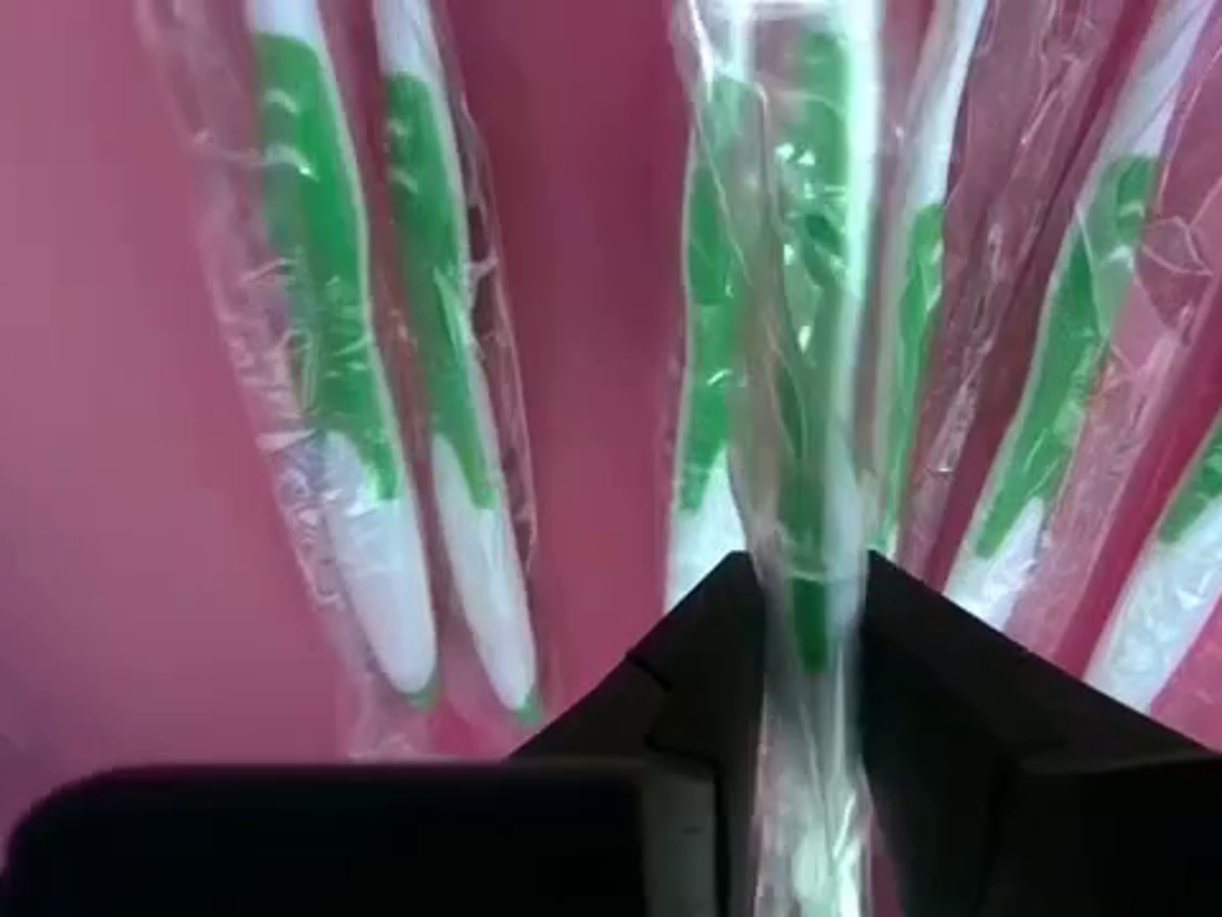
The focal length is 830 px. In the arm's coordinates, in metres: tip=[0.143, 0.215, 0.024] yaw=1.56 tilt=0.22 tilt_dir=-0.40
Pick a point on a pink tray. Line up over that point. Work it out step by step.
Pink tray: pixel (82, 383)
Where the gripper would land: (818, 593)
Error right in the image ≈ -0.109 m
Error up in the image ≈ 0.017 m
Image right, in the arm's axes = (cos(yaw), sin(yaw)) = (cos(1.56), sin(1.56)) = (0.011, 1.000)
Image up, in the arm's axes = (-sin(yaw), cos(yaw)) = (-1.000, 0.011)
Move = error right × image right + error up × image up = -0.109 × (0.011, 1.000) + 0.017 × (-1.000, 0.011) = (-0.018, -0.109) m
New position = tip + move = (0.143, 0.215) + (-0.018, -0.109) = (0.125, 0.106) m
Distance to move = √((-0.018)² + (-0.109)²) = 0.110 m
Lined up before the move (within 0.02 m)? 0.110 ≥ 0.02, so no
